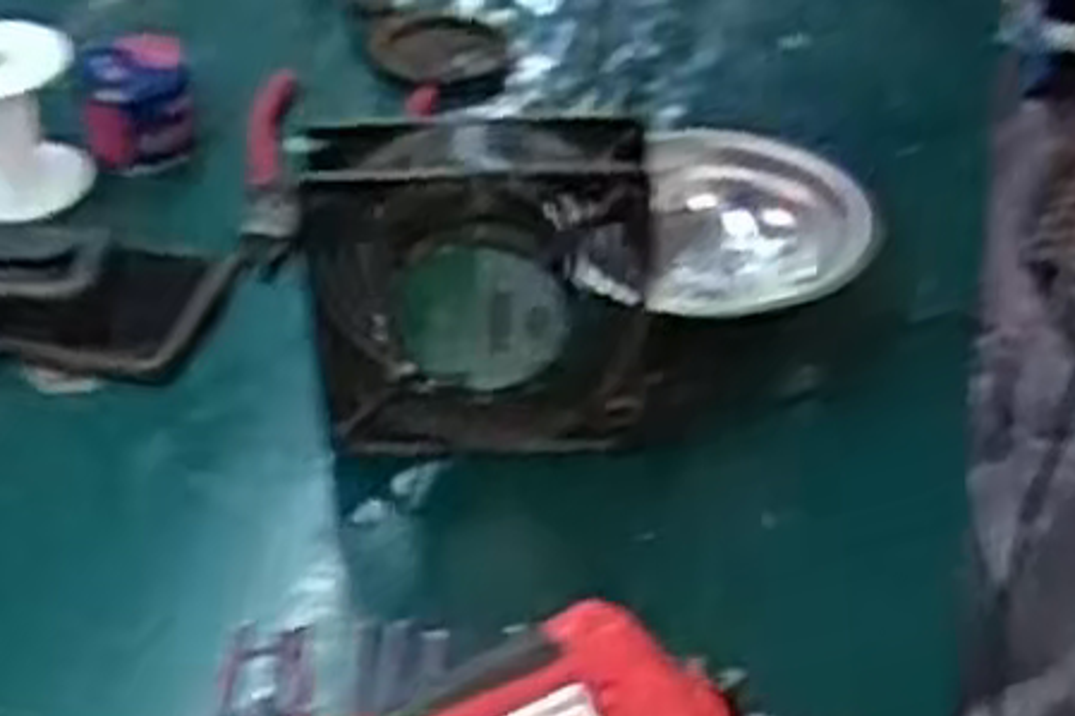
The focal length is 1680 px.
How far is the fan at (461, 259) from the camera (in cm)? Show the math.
Edge pixels: (297, 248), (650, 248)
Real size ~ 12.5 cm
Size in the image = 650 - 297 = 353 px
Distance = focal length * real size / size in the image = 1680 * 12.5 / 353 = 59.5 cm
